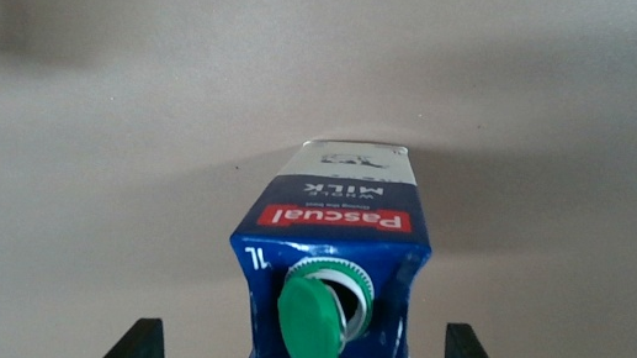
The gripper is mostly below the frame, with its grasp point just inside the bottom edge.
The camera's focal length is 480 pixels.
<question>With depth held fixed, what translation aligns the gripper with the Pascal whole milk carton at x=333, y=246? (Unit: centimeters)</question>
<answer>Right by 1.0 centimetres, up by 3.6 centimetres</answer>
<question>With depth held fixed, what translation aligns the gripper with the green cap at x=311, y=322? (Unit: centimeters)</question>
<answer>Right by 0.3 centimetres, up by 1.6 centimetres</answer>
